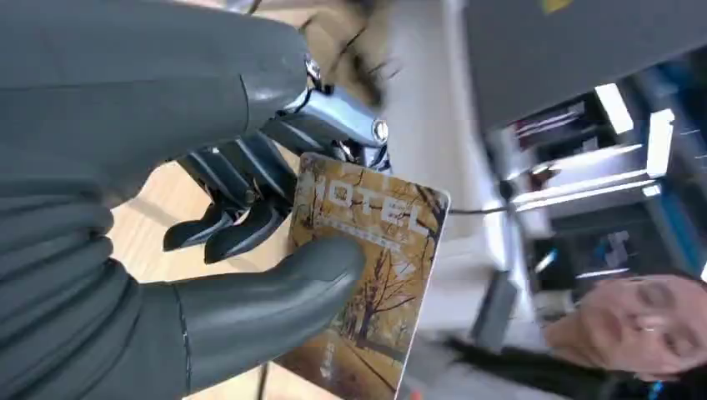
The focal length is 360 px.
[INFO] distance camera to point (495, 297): 0.27 m.
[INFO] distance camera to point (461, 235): 0.31 m.
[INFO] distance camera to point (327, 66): 0.59 m.
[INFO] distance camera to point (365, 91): 0.72 m.
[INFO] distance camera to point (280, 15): 0.50 m.
